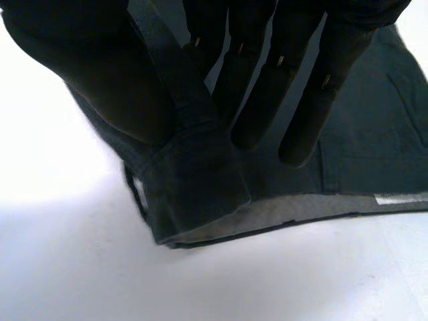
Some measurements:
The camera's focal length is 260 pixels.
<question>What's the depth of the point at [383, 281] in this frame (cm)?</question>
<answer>22.0 centimeters</answer>
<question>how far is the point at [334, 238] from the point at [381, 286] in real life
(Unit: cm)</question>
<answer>5.3 centimeters</answer>
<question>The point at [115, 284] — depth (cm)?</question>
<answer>20.0 centimeters</answer>
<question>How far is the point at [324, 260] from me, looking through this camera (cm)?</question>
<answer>21.9 centimeters</answer>
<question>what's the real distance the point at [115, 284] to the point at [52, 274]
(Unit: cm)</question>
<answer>4.8 centimeters</answer>
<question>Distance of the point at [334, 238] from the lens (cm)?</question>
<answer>22.5 centimeters</answer>
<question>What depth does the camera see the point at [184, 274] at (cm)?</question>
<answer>20.6 centimeters</answer>
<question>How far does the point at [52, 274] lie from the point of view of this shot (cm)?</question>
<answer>19.8 centimeters</answer>
